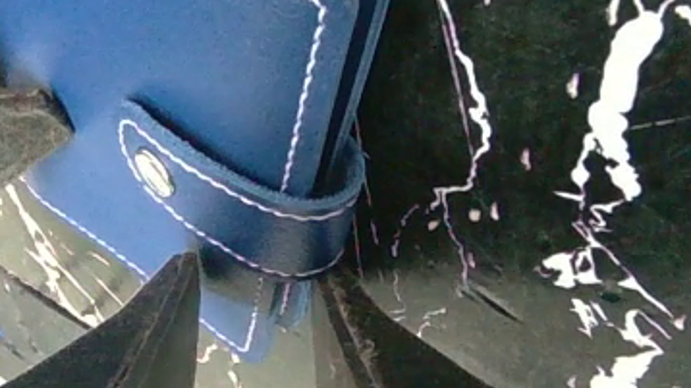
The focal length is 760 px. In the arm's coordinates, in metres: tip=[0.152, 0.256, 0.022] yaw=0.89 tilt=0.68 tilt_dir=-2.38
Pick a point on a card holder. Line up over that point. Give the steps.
Card holder: at (201, 45)
Where the gripper would land: (252, 270)
Offset right in the image ≈ -0.002 m
Offset up in the image ≈ 0.058 m
Image right, in the arm's axes = (cos(yaw), sin(yaw)) = (cos(0.89), sin(0.89)) = (0.629, 0.777)
Image up, in the arm's axes = (-sin(yaw), cos(yaw)) = (-0.777, 0.629)
Move = offset right × image right + offset up × image up = -0.002 × (0.629, 0.777) + 0.058 × (-0.777, 0.629) = (-0.046, 0.035) m
Target = tip + move = (0.152, 0.256) + (-0.046, 0.035) = (0.106, 0.291) m
Length of the move = √((-0.046)² + 0.035²) = 0.058 m
Lined up to begin with (within 0.02 m)? 0.058 ≥ 0.02, so no
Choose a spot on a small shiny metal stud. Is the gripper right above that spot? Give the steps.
Small shiny metal stud: at (153, 172)
Where the gripper would land: (252, 270)
Offset right in the image ≈ -0.012 m
Offset up in the image ≈ 0.028 m
Image right, in the arm's axes = (cos(yaw), sin(yaw)) = (cos(0.89), sin(0.89)) = (0.629, 0.777)
Image up, in the arm's axes = (-sin(yaw), cos(yaw)) = (-0.777, 0.629)
Move = offset right × image right + offset up × image up = -0.012 × (0.629, 0.777) + 0.028 × (-0.777, 0.629) = (-0.029, 0.008) m
Target = tip + move = (0.152, 0.256) + (-0.029, 0.008) = (0.123, 0.264) m
Length of the move = √((-0.029)² + 0.008²) = 0.030 m
Lined up (within 0.02 m)? 0.030 ≥ 0.02, so no
